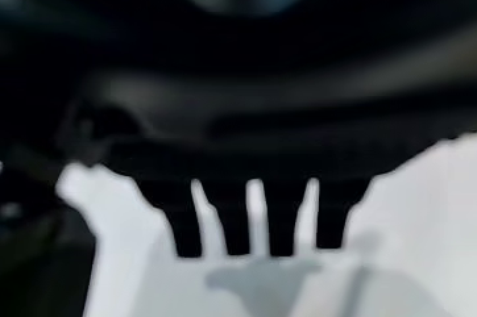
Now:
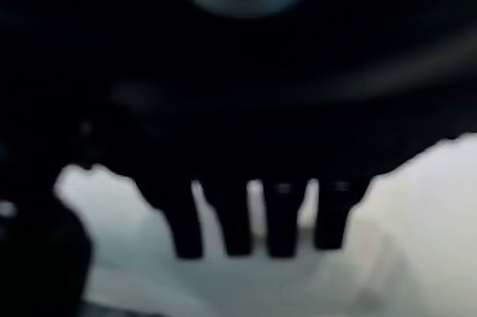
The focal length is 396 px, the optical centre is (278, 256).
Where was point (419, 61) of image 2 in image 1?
on the gripper
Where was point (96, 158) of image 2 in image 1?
on the gripper
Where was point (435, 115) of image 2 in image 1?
on the gripper
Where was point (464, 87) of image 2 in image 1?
on the gripper
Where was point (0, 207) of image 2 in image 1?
on the gripper
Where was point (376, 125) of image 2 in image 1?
on the gripper
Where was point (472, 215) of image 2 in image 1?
out of view
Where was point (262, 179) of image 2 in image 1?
on the gripper
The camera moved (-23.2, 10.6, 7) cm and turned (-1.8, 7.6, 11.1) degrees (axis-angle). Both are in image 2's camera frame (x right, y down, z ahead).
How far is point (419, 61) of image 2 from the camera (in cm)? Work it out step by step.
Match in image 1: it moves with the camera, so can't triangulate
Depth ≈ 5.2 cm
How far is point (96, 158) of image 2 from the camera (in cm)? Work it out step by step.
Match in image 1: it moves with the camera, so can't triangulate
Depth ≈ 6.8 cm
